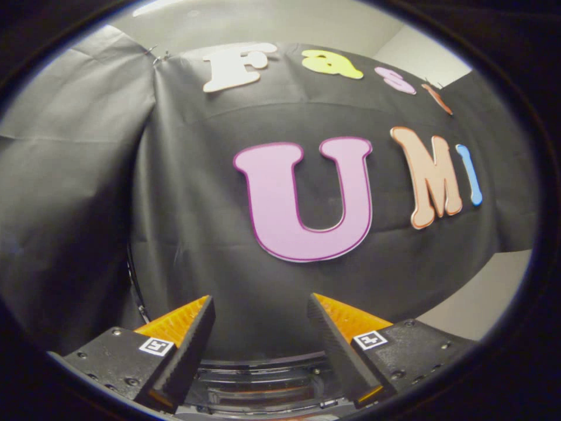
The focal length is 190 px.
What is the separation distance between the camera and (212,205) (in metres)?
0.372

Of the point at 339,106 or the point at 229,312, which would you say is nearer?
the point at 229,312

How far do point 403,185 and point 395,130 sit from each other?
170 mm

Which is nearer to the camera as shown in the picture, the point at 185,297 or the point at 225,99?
the point at 185,297

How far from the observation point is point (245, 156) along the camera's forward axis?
39.4 centimetres

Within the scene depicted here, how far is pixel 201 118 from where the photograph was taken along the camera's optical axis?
39.7 centimetres

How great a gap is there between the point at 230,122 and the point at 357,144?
304 mm

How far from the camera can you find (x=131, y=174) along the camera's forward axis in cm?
29.4

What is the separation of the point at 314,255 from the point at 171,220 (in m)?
0.301

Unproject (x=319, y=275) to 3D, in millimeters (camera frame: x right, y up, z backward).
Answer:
(85, -155, -374)

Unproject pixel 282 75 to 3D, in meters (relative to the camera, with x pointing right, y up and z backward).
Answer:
(0.019, 0.462, -0.434)

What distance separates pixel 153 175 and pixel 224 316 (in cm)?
37.2

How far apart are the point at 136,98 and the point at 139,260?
45.0cm

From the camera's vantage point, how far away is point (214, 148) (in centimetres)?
39.2

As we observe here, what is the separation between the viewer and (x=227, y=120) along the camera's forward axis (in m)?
0.403

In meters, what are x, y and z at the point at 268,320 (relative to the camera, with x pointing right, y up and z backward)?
(-0.020, -0.272, -0.349)

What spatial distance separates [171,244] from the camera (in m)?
0.326

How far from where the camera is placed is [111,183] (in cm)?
24.0

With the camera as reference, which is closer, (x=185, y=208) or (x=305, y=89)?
(x=185, y=208)

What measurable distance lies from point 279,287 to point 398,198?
36.1cm

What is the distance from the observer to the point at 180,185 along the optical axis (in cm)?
35.8
